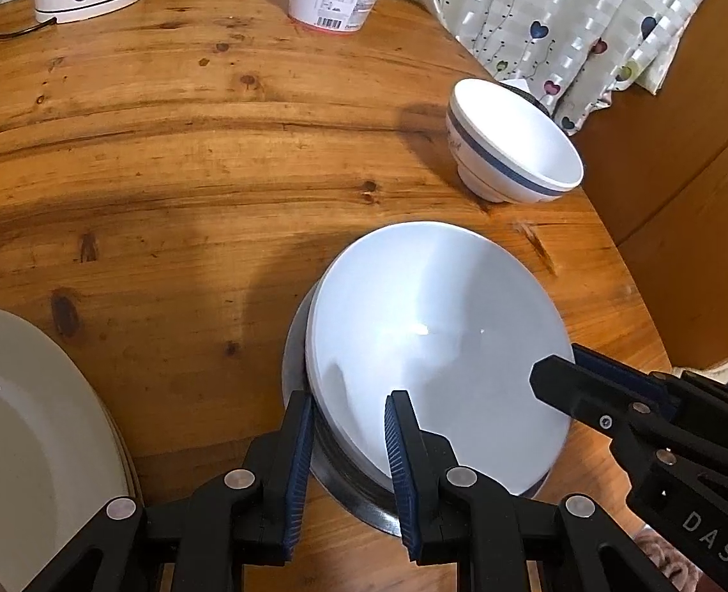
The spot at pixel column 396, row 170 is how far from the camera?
267 mm.
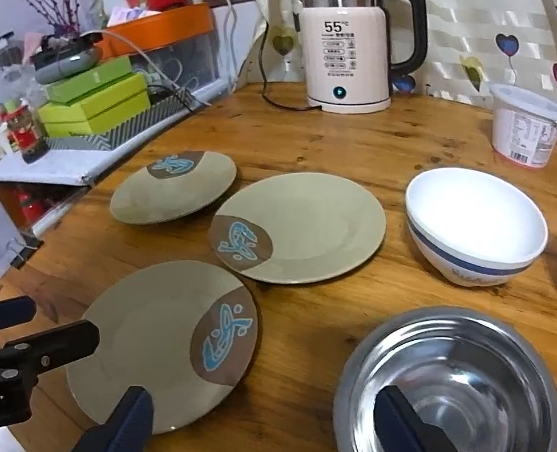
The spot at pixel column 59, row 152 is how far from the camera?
663 mm.
